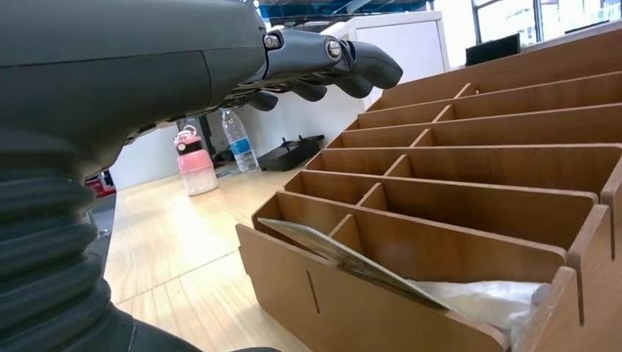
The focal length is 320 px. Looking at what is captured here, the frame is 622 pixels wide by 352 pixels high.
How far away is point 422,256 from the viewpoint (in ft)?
0.47

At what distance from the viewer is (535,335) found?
8.0cm

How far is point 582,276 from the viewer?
0.09m

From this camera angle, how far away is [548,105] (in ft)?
0.54

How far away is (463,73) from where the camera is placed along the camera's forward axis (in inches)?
8.69

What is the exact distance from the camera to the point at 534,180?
13.7 centimetres

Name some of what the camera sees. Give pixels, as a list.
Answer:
- flat card [345, 257]

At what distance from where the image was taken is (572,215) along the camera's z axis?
0.11 metres
